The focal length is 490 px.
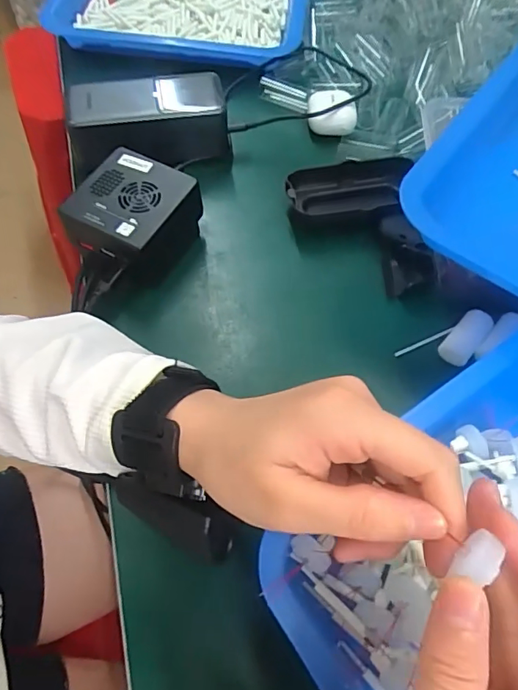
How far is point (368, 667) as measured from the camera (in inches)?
9.41

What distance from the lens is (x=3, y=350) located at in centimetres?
28.6

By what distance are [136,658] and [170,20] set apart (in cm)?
56.3

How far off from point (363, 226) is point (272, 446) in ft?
0.87

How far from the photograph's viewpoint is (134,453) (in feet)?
0.75

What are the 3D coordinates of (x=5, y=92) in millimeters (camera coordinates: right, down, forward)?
(-780, -779, 1511)

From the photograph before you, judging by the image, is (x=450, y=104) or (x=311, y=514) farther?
(x=450, y=104)

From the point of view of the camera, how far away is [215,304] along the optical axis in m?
0.36

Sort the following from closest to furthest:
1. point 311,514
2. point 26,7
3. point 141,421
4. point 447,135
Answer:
1. point 311,514
2. point 141,421
3. point 447,135
4. point 26,7

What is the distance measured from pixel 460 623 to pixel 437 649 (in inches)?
0.41

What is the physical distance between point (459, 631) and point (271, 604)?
0.320 ft

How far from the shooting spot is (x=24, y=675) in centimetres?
46.3

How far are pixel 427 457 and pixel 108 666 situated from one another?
0.47 m

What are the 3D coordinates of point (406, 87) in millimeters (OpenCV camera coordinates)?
(145, -254, 483)

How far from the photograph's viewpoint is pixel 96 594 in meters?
0.48

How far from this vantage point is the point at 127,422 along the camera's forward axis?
224mm

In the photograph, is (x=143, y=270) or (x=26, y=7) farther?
(x=26, y=7)

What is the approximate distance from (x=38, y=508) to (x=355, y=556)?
398mm

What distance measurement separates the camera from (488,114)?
0.34m

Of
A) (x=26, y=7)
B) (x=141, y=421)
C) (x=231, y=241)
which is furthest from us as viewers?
(x=26, y=7)

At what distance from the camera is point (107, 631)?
50.3 centimetres

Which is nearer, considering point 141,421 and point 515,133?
point 141,421

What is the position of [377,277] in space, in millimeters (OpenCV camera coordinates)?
(92, -52, 378)
